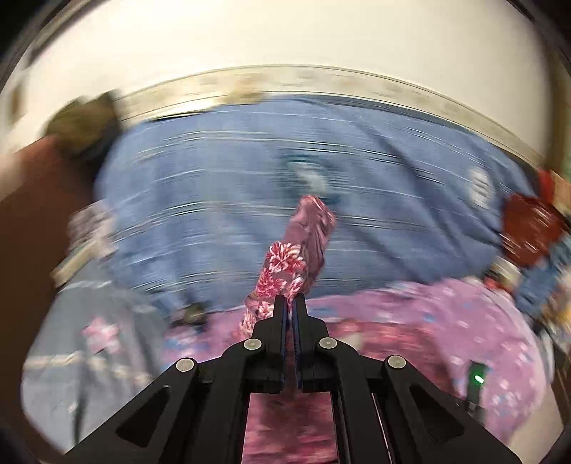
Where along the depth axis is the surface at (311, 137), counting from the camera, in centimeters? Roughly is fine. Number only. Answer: 44
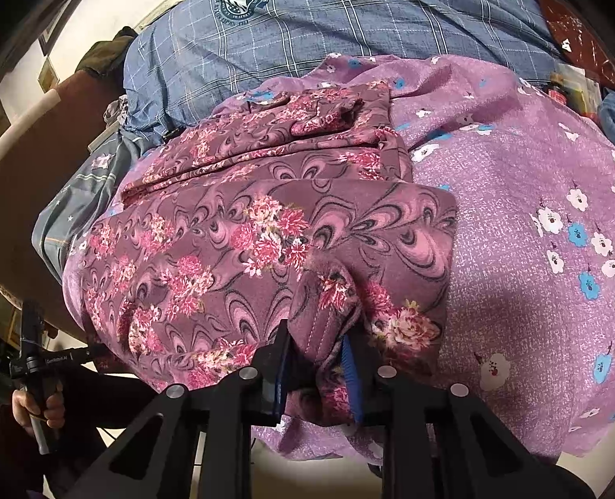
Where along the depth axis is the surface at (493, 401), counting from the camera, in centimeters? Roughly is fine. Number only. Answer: 8
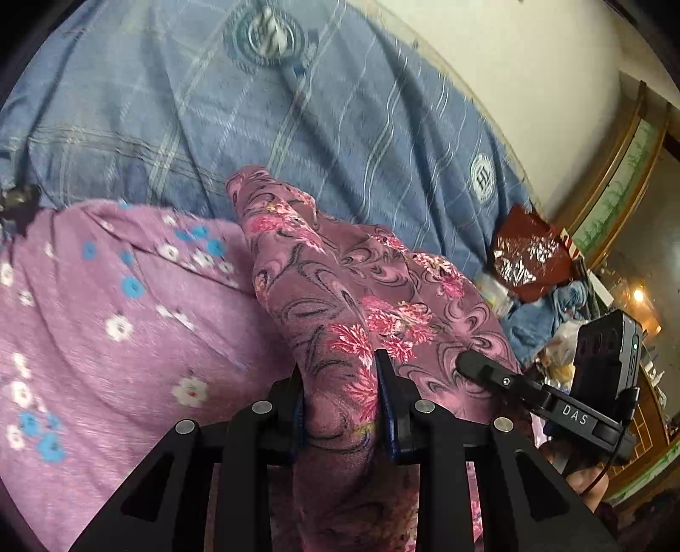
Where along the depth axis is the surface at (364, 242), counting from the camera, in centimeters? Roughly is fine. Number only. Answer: 24
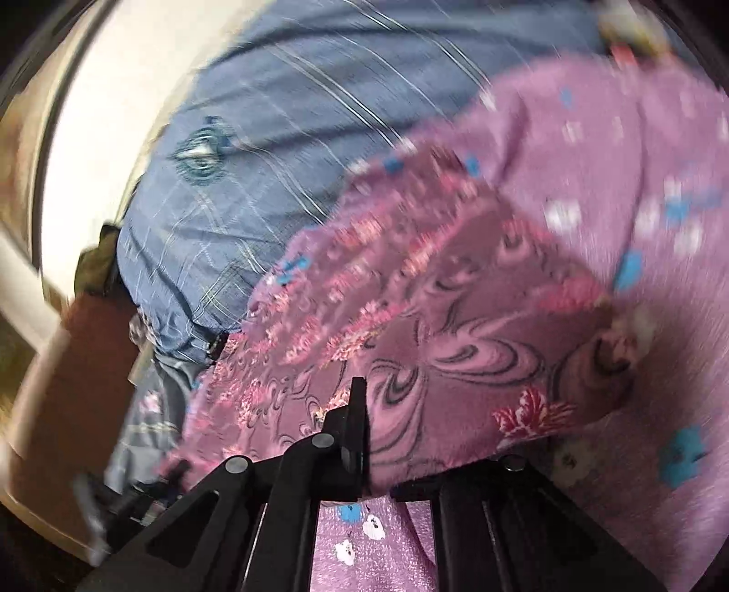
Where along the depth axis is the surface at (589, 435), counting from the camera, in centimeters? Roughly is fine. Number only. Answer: 7
